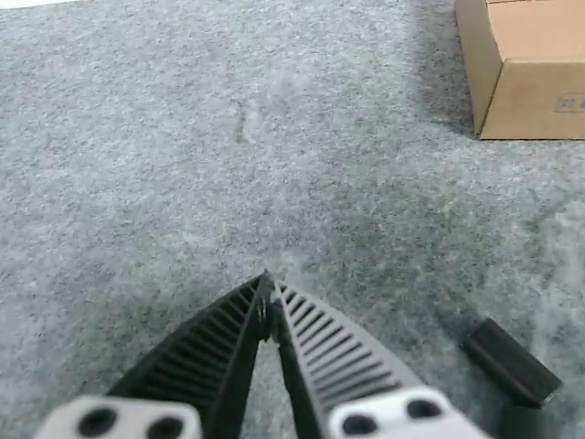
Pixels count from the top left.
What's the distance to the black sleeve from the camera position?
Somewhere near 0.155 m.

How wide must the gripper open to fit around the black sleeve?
0.017 m

